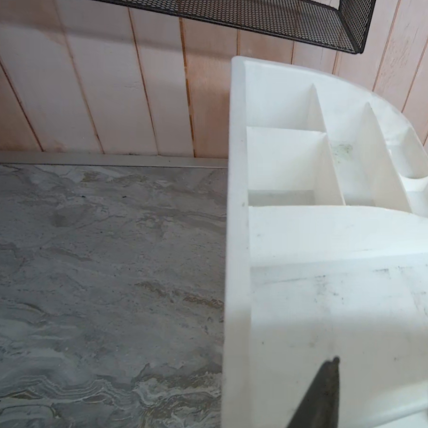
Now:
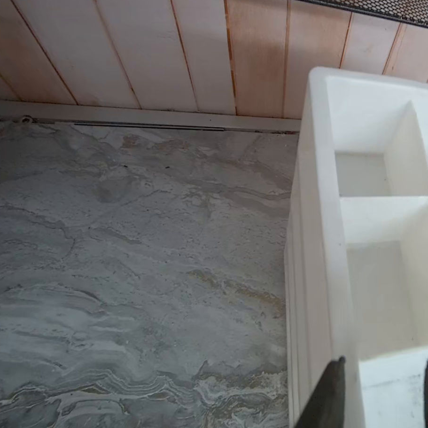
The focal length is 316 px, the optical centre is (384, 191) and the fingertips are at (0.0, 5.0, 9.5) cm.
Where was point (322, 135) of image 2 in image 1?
[236, 95]
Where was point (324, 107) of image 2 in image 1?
[240, 80]
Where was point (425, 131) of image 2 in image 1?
[329, 110]
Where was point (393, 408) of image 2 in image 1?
[299, 296]
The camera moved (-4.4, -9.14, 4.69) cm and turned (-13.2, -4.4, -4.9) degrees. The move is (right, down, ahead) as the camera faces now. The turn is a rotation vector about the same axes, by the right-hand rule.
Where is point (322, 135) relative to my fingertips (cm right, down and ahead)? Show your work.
Same point in image 1: (236, 95)
Lens distortion: small
With the camera's turn undone = (236, 95) rotated by (13.2, 4.4, 4.9) degrees = (263, 0)
Parallax in y = 0 - 135 = -135 px
Pixels from centre = 0 - 191 = -191 px
Depth = (focal length · move down - pixels from centre · move ahead) / parallax = (316 · (-9.14) - (-191) · 4.69) / (-135) = (-2888.24 - (-895.79)) / (-135) = -1992.45 / (-135) = 14.8 cm
Right of the camera ≈ -2.9 cm
Down from the camera ≈ -2.4 cm
From the fingertips = (right, down, depth) - fingertips = (-2.9, -2.4, 14.8) - (0.0, 5.0, 9.5) = (-2.9, -7.4, 5.3) cm
Between the fingers? no
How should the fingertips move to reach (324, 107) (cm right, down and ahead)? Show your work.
Same point in image 1: (240, 80)
Lens distortion: small
With the camera's turn undone = (240, 80) rotated by (13.2, 4.4, 4.9) degrees = (267, -18)
Parallax in y = -18 - 107 = -125 px
Pixels from centre = -18 - 191 = -209 px
Depth = (focal length · move down - pixels from centre · move ahead) / parallax = (316 · (-9.14) - (-209) · 4.69) / (-125) = (-2888.24 - (-980.21)) / (-125) = -1908.03 / (-125) = 15.3 cm
Right of the camera ≈ -2.9 cm
Down from the camera ≈ -3.8 cm
From the fingertips = (right, down, depth) - fingertips = (-2.9, -3.8, 15.3) - (0.0, 5.0, 9.5) = (-2.9, -8.8, 5.8) cm
Between the fingers? no
